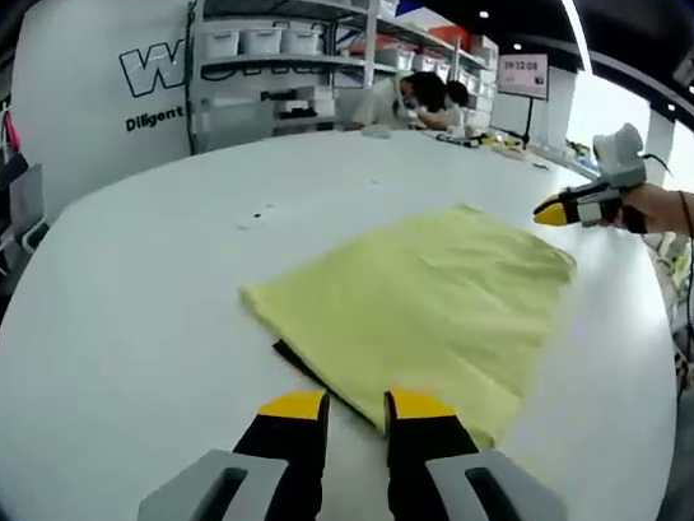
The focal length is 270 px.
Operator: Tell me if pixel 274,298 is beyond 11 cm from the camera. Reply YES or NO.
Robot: YES.
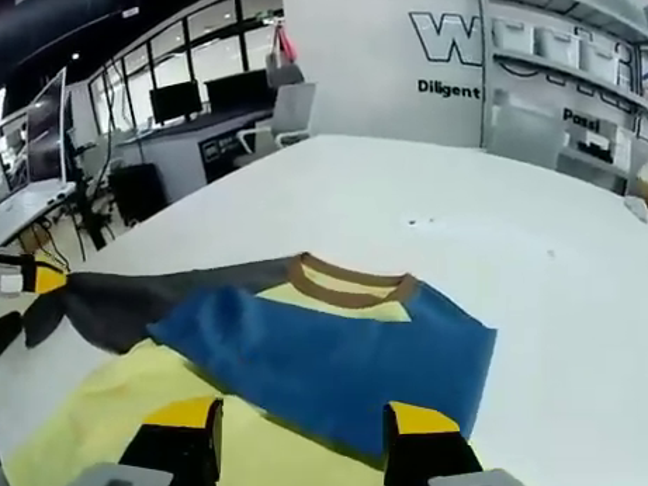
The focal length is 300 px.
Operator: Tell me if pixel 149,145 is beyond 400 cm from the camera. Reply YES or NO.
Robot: NO.
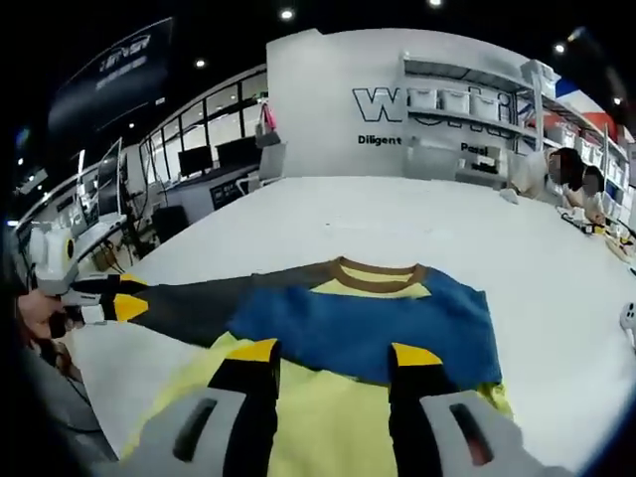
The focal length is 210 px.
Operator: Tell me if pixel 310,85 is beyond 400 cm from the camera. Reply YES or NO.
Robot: NO.
